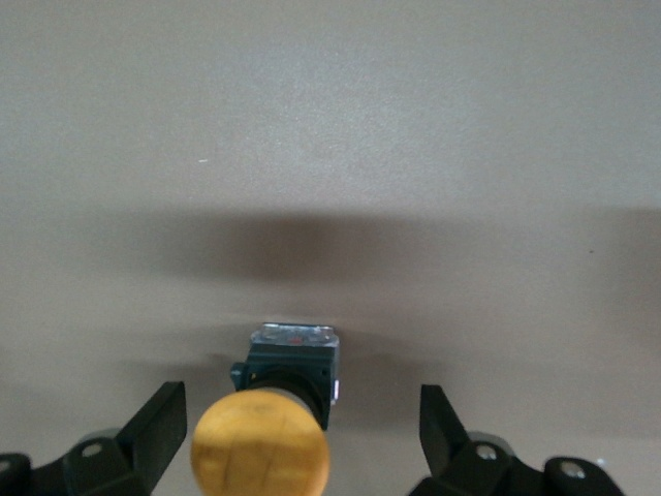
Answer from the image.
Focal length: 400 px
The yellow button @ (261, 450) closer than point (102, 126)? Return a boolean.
True
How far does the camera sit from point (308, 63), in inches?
Looks like 6.6 inches.
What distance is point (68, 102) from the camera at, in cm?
I'd say 16.6 centimeters.
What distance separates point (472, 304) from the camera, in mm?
Its depth is about 184 millimeters.
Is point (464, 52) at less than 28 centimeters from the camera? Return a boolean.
True
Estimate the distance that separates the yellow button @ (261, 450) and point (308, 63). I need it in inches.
approx 5.7 inches
